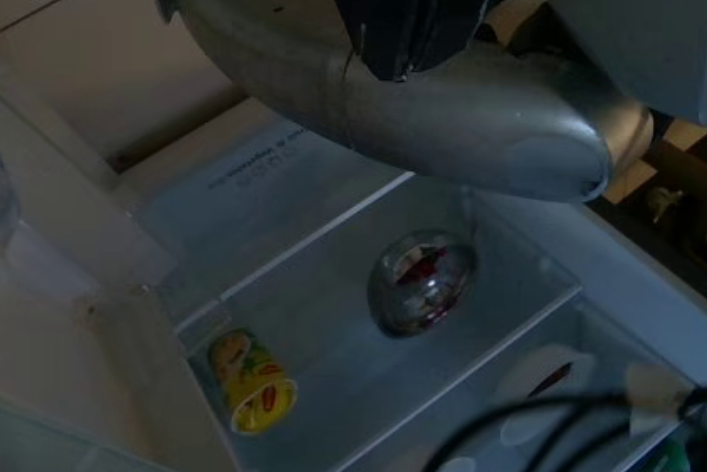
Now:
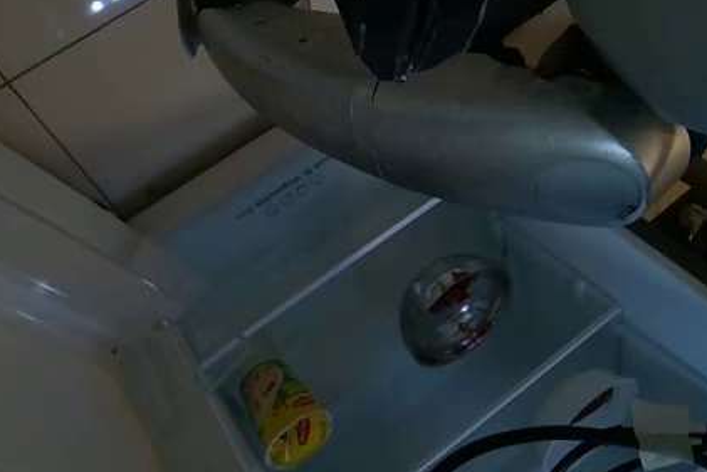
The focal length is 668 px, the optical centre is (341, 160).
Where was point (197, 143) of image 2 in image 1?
[170, 112]
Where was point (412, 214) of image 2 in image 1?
[384, 187]
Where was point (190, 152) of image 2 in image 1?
[163, 120]
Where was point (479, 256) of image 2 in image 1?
[447, 231]
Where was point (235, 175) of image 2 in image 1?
[208, 145]
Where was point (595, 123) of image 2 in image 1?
[561, 100]
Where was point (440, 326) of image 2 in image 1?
[407, 299]
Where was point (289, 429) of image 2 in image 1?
[255, 396]
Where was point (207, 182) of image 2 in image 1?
[179, 151]
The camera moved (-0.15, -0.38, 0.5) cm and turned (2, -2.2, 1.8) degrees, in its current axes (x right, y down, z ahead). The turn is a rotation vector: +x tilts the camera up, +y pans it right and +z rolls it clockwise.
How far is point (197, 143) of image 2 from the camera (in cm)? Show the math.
Same point in image 1: (170, 112)
Lens distortion: small
With the camera's turn undone = (170, 112) rotated by (-2, 2.2, -1.8) degrees = (196, 141)
Parallax in y = 141 - 143 = -2 px, too small to triangulate
Estimated depth ≈ 89.6 cm
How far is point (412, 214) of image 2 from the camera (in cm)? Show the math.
Same point in image 1: (384, 187)
Lens distortion: small
With the camera's turn undone = (384, 187) rotated by (-2, 2.2, -1.8) degrees = (411, 209)
Parallax in y = 209 - 214 = -5 px, too small to triangulate
Estimated depth ≈ 76.4 cm
